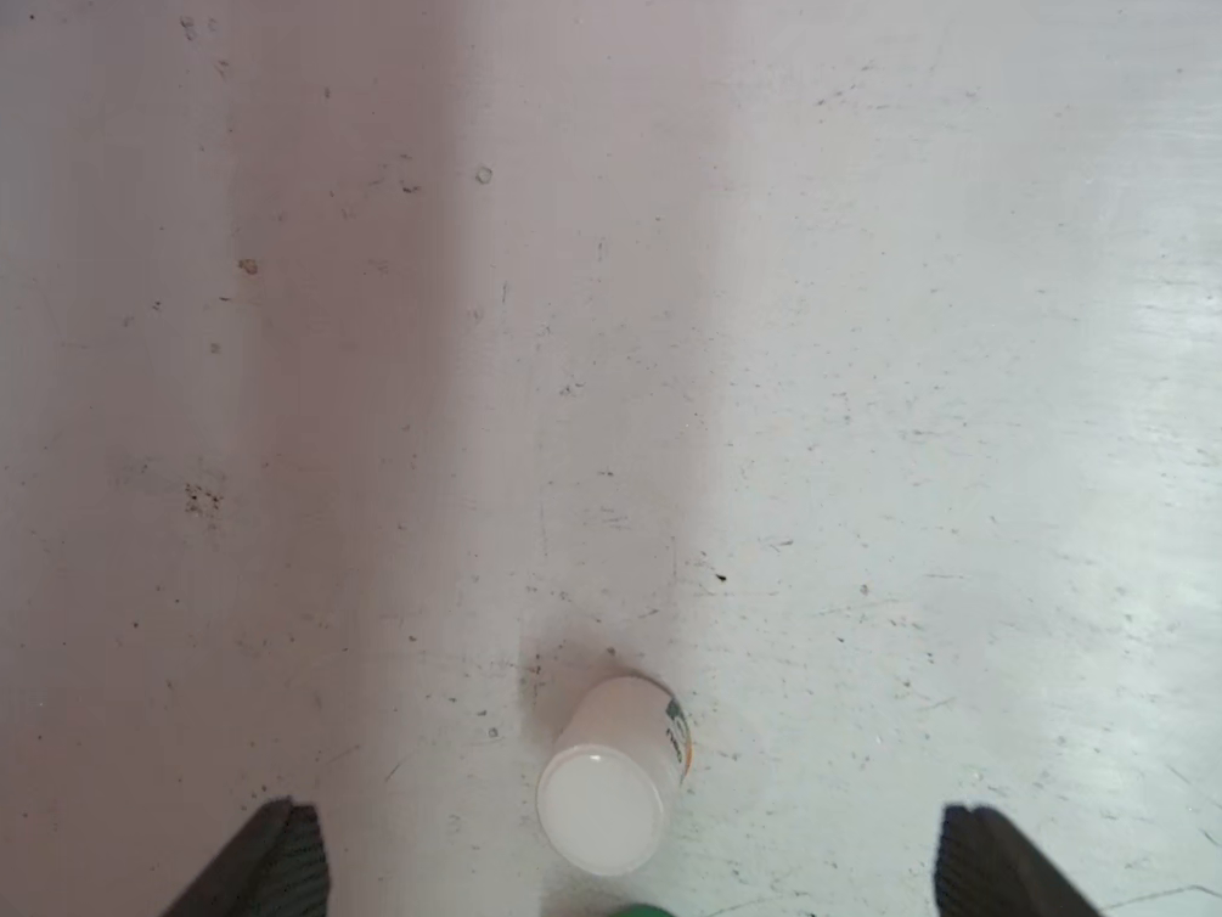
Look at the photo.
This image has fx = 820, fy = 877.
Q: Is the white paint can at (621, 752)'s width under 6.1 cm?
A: Yep
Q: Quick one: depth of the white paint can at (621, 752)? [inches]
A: 7.5 in
